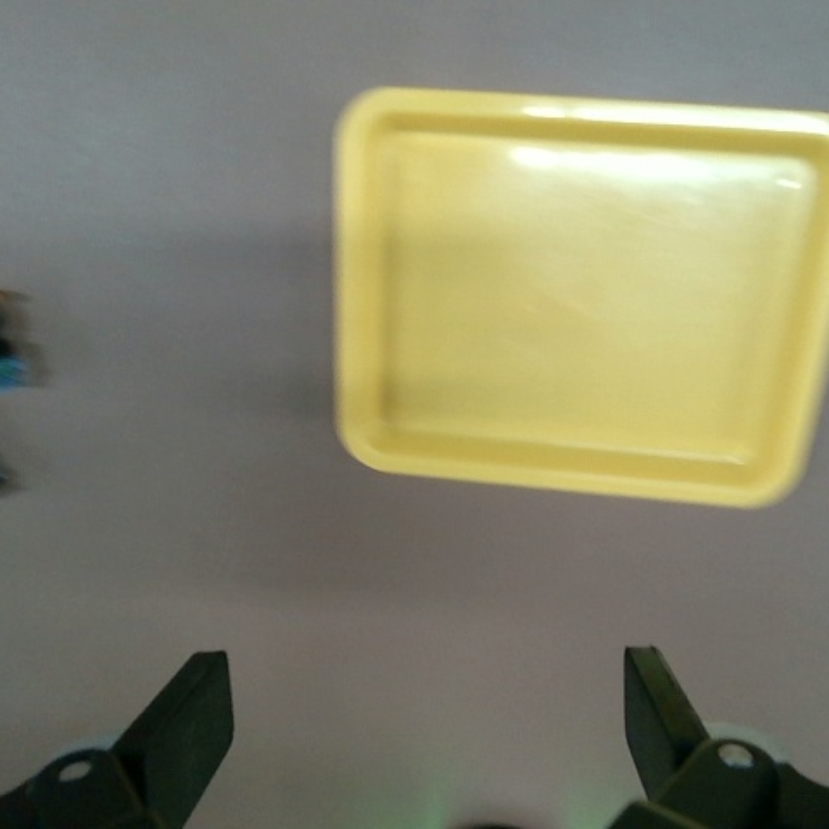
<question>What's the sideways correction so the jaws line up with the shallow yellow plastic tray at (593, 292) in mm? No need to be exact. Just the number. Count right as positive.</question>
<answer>+99</answer>
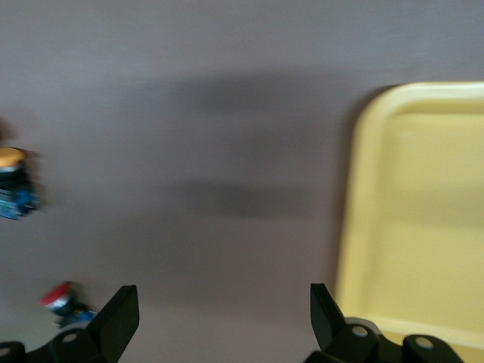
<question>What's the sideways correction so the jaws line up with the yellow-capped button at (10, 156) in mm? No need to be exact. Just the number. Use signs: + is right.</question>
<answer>-247</answer>
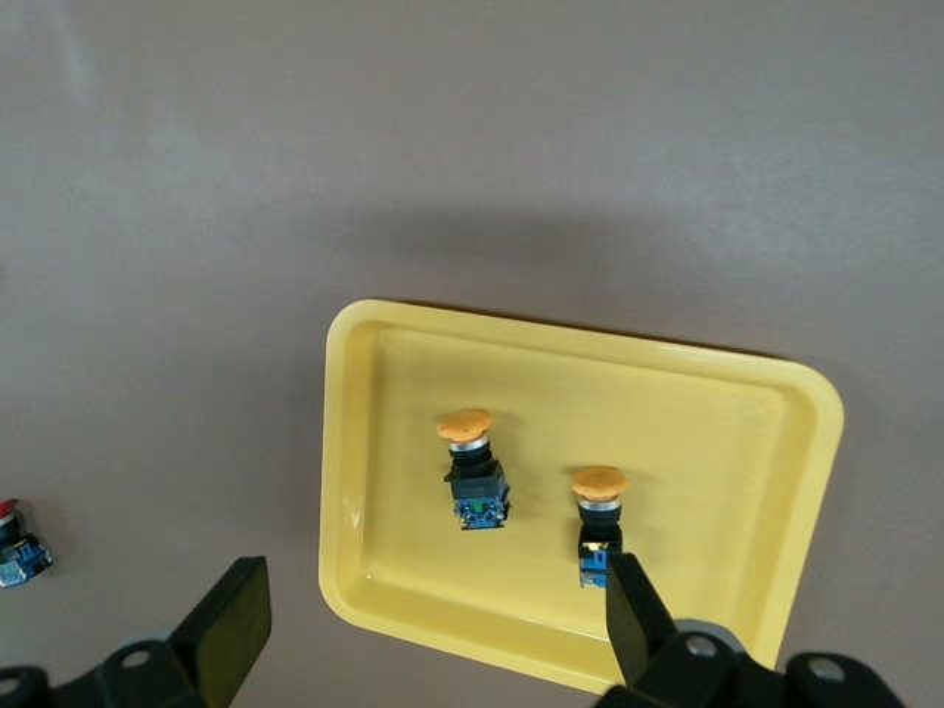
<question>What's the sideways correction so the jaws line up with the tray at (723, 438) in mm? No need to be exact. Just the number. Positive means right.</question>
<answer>+178</answer>
